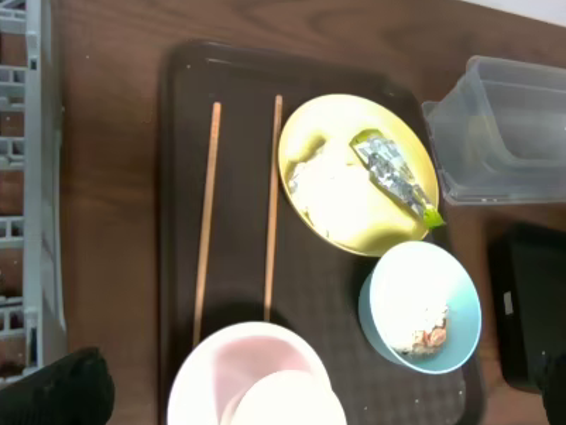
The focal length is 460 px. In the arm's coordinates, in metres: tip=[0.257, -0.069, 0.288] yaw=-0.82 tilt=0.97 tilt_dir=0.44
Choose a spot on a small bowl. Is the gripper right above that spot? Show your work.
Small bowl: pixel (417, 273)
Spot straight below the gripper: (168, 412)
Error right in the picture: about 0.222 m
Error up in the picture: about 0.134 m
Picture right, in the arm's axes = (cos(yaw), sin(yaw)) = (cos(-0.82), sin(-0.82)) = (0.682, -0.731)
Picture up, in the arm's axes = (-sin(yaw), cos(yaw)) = (0.731, 0.682)
Move = error right * picture right + error up * picture up = 0.222 * (0.682, -0.731) + 0.134 * (0.731, 0.682) = (0.249, -0.071) m
New position = tip + move = (0.257, -0.069) + (0.249, -0.071) = (0.506, -0.140) m
Length of the move = sqrt(0.249^2 + (-0.071)^2) = 0.259 m
Lined up (within 0.02 m)? 0.259 >= 0.02, so no
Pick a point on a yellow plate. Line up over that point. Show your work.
Yellow plate: pixel (376, 225)
Spot straight below the gripper: (168, 412)
Error right in the picture: about 0.184 m
Error up in the picture: about 0.184 m
Picture right, in the arm's axes = (cos(yaw), sin(yaw)) = (cos(-0.82), sin(-0.82)) = (0.682, -0.731)
Picture up, in the arm's axes = (-sin(yaw), cos(yaw)) = (0.731, 0.682)
Move = error right * picture right + error up * picture up = 0.184 * (0.682, -0.731) + 0.184 * (0.731, 0.682) = (0.260, -0.009) m
New position = tip + move = (0.257, -0.069) + (0.260, -0.009) = (0.517, -0.078) m
Length of the move = sqrt(0.260^2 + (-0.009)^2) = 0.260 m
Lined up before moving (within 0.02 m)? 0.260 >= 0.02, so no
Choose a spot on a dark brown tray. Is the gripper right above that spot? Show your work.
Dark brown tray: pixel (414, 411)
Spot straight below the gripper: (168, 412)
Error right in the picture: about 0.223 m
Error up in the picture: about 0.007 m
Picture right, in the arm's axes = (cos(yaw), sin(yaw)) = (cos(-0.82), sin(-0.82)) = (0.682, -0.731)
Picture up, in the arm's axes = (-sin(yaw), cos(yaw)) = (0.731, 0.682)
Move = error right * picture right + error up * picture up = 0.223 * (0.682, -0.731) + 0.007 * (0.731, 0.682) = (0.157, -0.158) m
New position = tip + move = (0.257, -0.069) + (0.157, -0.158) = (0.414, -0.227) m
Length of the move = sqrt(0.157^2 + (-0.158)^2) = 0.223 m
Lined up (within 0.02 m)? 0.223 >= 0.02, so no
